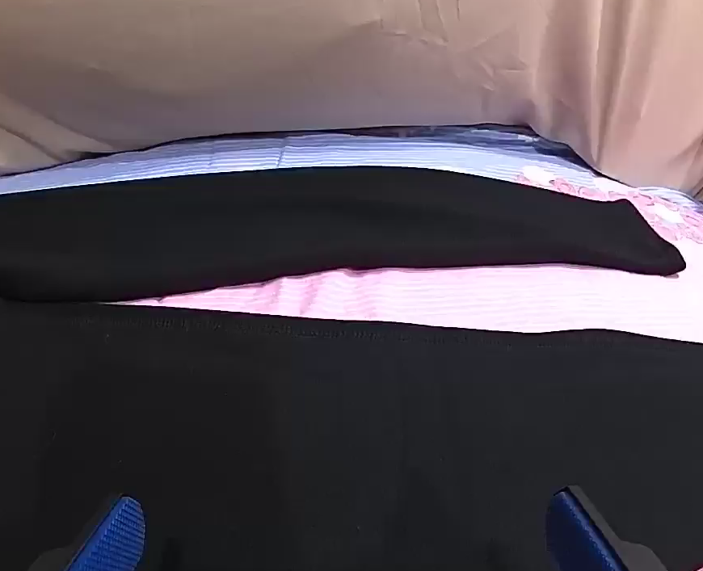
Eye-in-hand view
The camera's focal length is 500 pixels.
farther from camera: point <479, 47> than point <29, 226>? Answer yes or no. yes
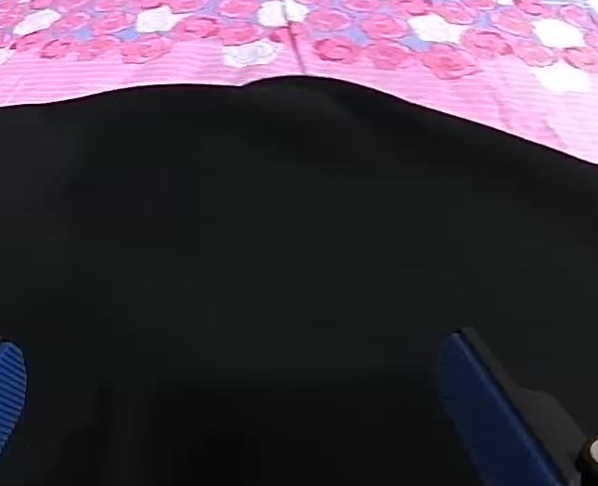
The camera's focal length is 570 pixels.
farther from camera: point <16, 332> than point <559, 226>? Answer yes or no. no
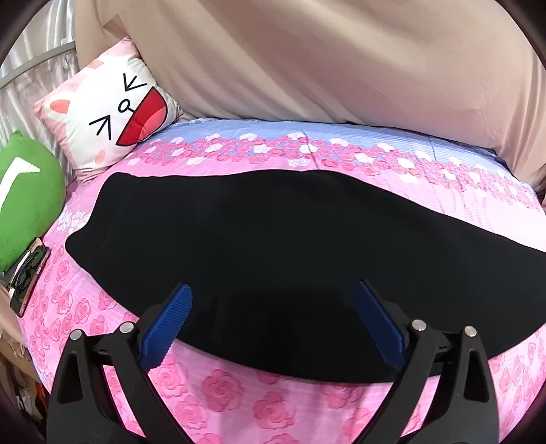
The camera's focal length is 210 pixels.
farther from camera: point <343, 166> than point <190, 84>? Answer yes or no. no
